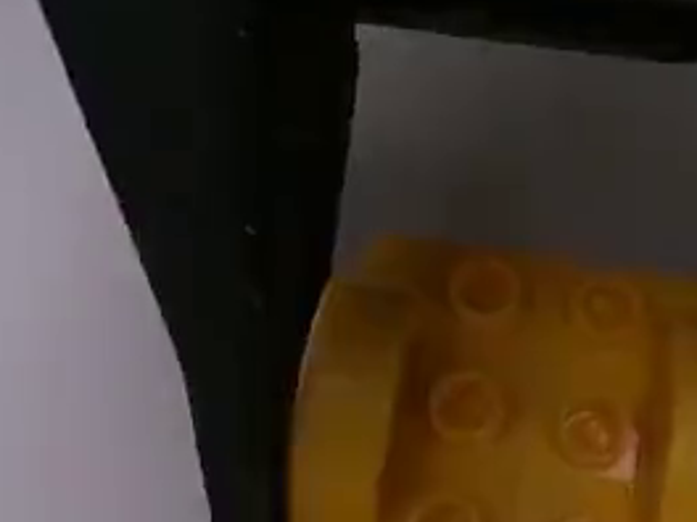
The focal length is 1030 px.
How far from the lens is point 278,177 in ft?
0.360

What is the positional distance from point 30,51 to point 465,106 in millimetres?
72

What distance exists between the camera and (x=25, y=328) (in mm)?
159

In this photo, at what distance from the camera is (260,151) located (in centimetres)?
10.2

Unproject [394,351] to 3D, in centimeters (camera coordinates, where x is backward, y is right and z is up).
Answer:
(-11.2, 0.5, -1.0)

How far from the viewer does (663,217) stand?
0.524 feet

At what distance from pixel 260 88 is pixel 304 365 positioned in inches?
1.31

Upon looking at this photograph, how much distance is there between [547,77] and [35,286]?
3.42 inches

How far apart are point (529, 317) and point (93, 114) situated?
51 mm

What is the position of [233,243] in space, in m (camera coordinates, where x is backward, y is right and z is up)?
(-0.106, -0.011, 0.002)

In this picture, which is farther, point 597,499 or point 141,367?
point 141,367

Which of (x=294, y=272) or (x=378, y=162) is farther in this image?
(x=378, y=162)

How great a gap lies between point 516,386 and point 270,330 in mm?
28

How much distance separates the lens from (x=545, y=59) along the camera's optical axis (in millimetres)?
173

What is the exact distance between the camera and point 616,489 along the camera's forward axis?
11.1cm

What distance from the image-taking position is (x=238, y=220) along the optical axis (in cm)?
10.5

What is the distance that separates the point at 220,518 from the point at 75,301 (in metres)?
0.048

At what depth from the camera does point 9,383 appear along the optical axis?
0.155 metres

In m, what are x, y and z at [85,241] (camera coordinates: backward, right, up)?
(-0.164, -0.039, 0.003)

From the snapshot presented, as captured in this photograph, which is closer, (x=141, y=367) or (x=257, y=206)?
(x=257, y=206)

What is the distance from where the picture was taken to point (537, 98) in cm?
17.0
